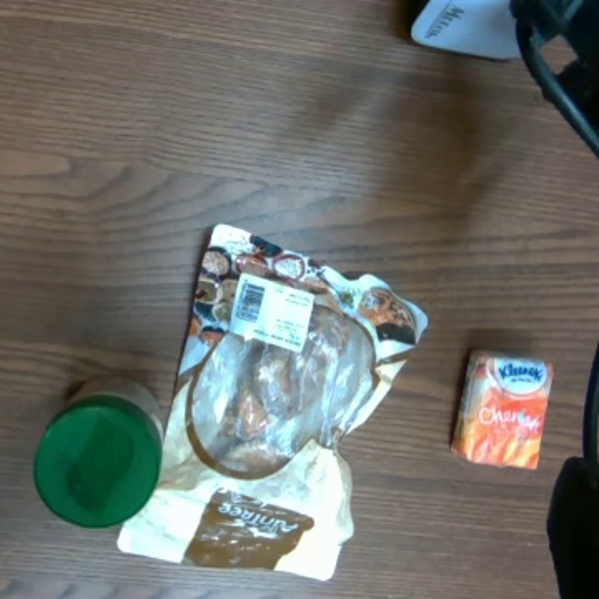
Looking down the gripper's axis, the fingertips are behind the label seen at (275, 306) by 23 cm.
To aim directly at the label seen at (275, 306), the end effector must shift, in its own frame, down.
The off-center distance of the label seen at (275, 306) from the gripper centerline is 3 cm right.
